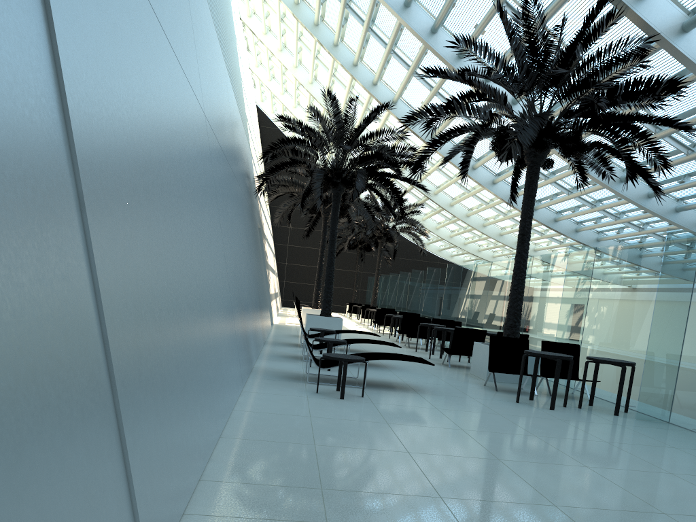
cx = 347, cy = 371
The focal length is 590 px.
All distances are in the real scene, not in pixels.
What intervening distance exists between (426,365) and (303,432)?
7485mm

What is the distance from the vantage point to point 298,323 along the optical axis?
22.9 meters

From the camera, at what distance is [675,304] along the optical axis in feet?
26.7

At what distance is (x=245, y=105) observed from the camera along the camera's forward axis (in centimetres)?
1983

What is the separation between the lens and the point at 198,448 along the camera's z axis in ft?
13.0

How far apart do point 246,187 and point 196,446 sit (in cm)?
1138

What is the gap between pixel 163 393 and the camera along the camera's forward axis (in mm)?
3170

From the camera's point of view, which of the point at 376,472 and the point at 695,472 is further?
the point at 695,472

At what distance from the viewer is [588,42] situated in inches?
418

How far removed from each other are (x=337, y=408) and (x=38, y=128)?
5.06 metres

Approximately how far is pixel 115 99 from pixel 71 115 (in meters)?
0.78

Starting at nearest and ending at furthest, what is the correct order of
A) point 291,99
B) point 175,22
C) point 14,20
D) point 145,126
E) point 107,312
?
point 14,20, point 107,312, point 145,126, point 175,22, point 291,99

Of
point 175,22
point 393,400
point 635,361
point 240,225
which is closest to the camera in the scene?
point 175,22

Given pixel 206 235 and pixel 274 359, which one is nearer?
pixel 206 235

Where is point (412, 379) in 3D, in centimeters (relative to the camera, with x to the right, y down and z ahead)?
(110, 14, 1006)

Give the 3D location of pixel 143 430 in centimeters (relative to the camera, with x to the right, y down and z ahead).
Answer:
(-93, 27, 270)

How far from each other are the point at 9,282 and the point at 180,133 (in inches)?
147

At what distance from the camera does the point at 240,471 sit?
4147mm

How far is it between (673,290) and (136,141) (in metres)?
7.41

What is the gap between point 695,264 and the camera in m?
8.08

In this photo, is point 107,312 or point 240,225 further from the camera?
point 240,225

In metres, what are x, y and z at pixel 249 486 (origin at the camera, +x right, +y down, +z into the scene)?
(-0.64, 0.75, 3.86)

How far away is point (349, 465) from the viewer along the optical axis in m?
4.57
